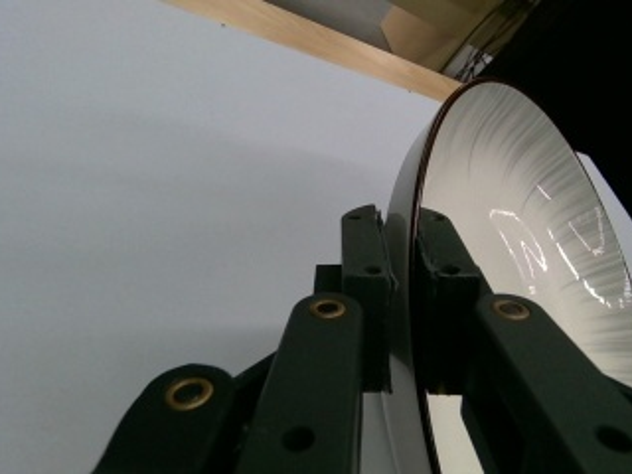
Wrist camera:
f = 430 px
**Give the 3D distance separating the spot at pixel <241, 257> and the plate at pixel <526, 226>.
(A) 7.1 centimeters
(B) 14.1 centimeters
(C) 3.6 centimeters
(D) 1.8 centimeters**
(B) 14.1 centimeters

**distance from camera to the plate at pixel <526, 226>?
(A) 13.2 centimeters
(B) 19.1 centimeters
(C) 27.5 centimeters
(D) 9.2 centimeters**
(B) 19.1 centimeters

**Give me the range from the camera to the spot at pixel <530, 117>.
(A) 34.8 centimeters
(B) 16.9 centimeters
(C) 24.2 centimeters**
(B) 16.9 centimeters

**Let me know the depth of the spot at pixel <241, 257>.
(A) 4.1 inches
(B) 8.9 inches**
(B) 8.9 inches

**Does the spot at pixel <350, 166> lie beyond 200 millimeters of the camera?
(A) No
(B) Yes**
(B) Yes

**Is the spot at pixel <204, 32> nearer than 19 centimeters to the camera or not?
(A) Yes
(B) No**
(B) No

